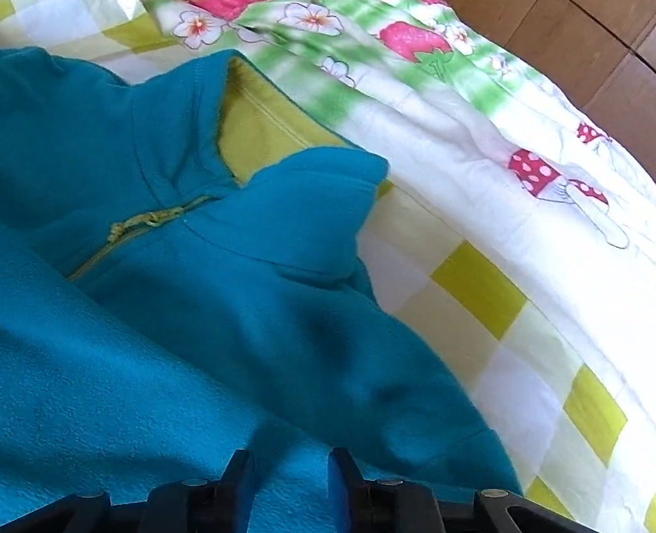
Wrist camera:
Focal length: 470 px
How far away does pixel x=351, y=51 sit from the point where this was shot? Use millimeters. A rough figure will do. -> It's 415 mm away.
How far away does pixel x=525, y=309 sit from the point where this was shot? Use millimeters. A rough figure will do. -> It's 283 mm away.
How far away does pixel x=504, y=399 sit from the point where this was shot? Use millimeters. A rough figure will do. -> It's 233 mm away.
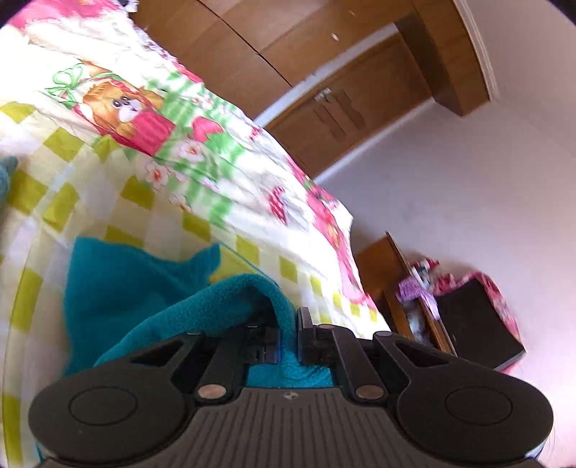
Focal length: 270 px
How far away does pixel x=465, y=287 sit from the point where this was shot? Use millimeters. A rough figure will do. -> It's 1507 mm away.
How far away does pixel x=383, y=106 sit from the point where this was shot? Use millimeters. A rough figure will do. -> It's 2534 mm away.
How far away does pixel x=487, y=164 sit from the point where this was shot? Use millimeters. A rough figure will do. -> It's 1799 mm away.
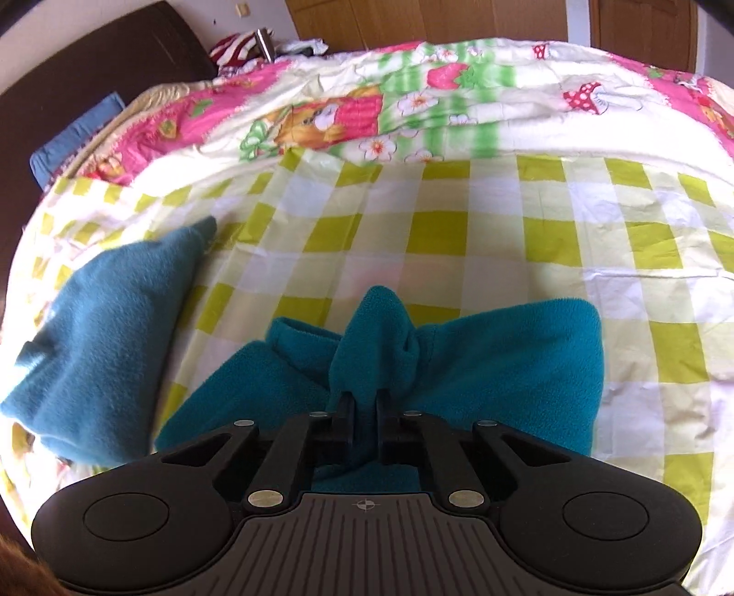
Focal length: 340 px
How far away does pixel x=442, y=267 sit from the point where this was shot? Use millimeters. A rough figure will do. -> It's 297 mm away.
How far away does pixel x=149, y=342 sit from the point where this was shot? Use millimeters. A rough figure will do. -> It's 280 mm away.
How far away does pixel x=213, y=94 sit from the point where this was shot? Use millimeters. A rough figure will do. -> It's 815 mm away.
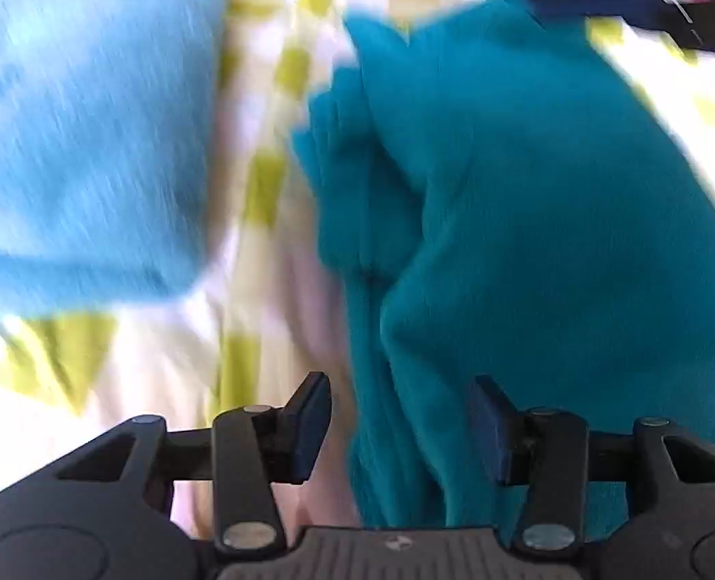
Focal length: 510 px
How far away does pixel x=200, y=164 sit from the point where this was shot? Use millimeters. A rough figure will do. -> It's 226 mm away.
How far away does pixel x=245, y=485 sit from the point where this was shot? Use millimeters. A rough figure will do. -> It's 75 mm away.
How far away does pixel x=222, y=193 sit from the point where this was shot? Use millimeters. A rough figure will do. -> It's 257 mm away.
